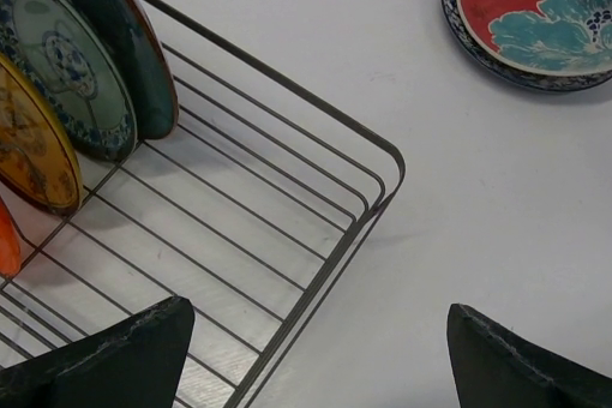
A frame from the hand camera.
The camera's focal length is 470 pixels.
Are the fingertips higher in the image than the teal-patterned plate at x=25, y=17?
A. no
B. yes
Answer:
A. no
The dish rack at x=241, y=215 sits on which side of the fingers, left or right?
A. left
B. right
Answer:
A. left
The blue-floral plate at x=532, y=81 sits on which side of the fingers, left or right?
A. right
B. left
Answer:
A. right
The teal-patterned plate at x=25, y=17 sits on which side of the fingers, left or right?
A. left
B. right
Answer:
A. left
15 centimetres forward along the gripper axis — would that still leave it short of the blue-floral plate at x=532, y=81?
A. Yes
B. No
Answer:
A. Yes
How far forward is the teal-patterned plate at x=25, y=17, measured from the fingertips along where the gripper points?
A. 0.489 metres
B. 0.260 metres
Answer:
B. 0.260 metres
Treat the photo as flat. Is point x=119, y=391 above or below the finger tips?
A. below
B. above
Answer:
A. below
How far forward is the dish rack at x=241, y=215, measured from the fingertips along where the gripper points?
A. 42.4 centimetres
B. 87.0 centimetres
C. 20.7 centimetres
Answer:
C. 20.7 centimetres
